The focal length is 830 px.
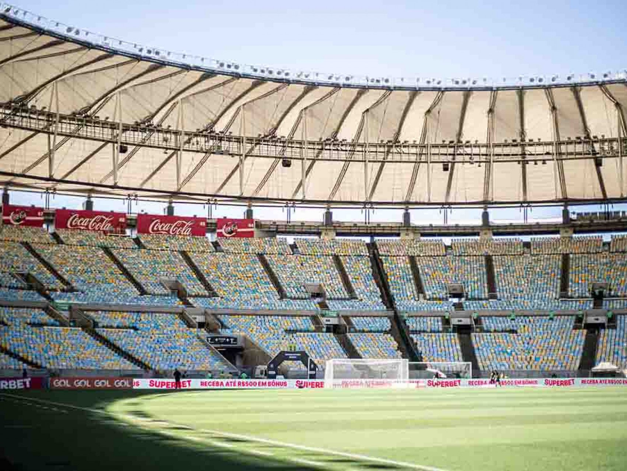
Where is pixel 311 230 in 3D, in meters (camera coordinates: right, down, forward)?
(-0.21, -0.41, 73.82)

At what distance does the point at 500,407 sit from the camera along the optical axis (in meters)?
25.4

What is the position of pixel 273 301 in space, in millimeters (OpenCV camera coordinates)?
(-3136, 5238, 65907)

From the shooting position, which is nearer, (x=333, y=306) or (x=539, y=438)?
(x=539, y=438)

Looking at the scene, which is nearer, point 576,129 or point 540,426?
point 540,426

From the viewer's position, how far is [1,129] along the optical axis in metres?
58.2

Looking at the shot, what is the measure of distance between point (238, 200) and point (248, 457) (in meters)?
59.0

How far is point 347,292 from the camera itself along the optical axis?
226ft

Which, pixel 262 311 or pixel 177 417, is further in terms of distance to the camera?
pixel 262 311

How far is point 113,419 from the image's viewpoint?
20328 millimetres

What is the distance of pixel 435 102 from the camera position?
65538 millimetres

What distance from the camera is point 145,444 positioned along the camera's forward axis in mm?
13886

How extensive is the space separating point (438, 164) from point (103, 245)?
28732 mm

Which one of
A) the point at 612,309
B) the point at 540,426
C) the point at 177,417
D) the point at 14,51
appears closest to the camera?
the point at 540,426

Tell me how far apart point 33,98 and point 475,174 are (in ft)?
119

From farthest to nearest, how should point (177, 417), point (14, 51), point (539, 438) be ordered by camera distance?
point (14, 51) > point (177, 417) > point (539, 438)

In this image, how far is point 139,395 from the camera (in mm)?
34945

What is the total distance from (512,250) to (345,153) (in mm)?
17430

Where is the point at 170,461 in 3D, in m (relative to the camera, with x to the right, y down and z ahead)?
(-1.98, 3.12, 11.53)

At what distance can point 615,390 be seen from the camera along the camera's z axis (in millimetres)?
40894

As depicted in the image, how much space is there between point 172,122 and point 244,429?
4880 cm

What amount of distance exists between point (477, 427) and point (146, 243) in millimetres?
53990

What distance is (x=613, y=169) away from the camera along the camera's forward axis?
225ft
